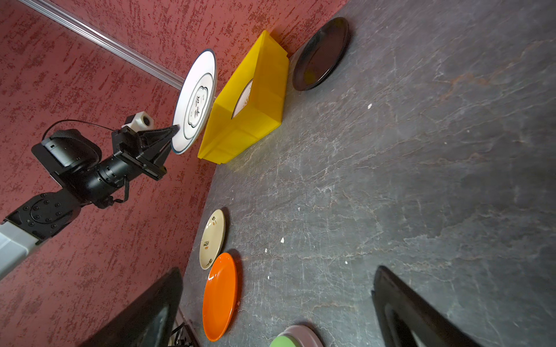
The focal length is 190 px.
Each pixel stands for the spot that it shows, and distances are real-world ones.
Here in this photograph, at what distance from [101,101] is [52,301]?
572 mm

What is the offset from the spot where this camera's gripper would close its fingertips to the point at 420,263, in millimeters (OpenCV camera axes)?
(134, 31, 83)

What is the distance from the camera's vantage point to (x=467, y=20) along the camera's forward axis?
213 mm

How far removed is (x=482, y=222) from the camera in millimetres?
155

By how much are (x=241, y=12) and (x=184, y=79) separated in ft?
1.36

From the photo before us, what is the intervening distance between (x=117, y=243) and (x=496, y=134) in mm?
880

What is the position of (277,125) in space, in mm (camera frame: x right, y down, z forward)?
(7, -99, 478)

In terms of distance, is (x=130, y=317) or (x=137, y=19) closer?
(x=130, y=317)

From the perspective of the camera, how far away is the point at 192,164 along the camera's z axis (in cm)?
81.1

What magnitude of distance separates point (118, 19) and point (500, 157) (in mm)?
922

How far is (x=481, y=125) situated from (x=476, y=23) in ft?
0.38

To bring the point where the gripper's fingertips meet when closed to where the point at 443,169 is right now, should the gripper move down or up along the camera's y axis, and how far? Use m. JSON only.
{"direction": "up", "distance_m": 0.050}

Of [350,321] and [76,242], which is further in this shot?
[76,242]

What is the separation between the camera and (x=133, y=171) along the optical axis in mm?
370

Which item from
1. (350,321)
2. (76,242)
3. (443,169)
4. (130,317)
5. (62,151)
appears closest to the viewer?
(130,317)

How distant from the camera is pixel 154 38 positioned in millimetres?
650

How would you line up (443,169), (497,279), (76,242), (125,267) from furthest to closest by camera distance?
(125,267), (76,242), (443,169), (497,279)

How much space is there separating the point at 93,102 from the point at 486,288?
3.152 feet

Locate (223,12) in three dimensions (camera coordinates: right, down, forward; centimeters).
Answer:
(-13.7, -39.3, 52.5)

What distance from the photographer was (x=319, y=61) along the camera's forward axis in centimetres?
41.5

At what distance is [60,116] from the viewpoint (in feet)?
1.97

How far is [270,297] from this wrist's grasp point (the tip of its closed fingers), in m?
0.26

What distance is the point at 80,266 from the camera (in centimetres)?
57.7

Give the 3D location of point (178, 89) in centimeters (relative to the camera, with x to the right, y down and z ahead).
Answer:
(-40.3, -31.3, 82.0)

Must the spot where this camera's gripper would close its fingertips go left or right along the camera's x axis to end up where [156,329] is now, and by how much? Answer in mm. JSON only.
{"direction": "left", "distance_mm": 49}

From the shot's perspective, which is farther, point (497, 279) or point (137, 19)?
point (137, 19)

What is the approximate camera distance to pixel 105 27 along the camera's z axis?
65.1 cm
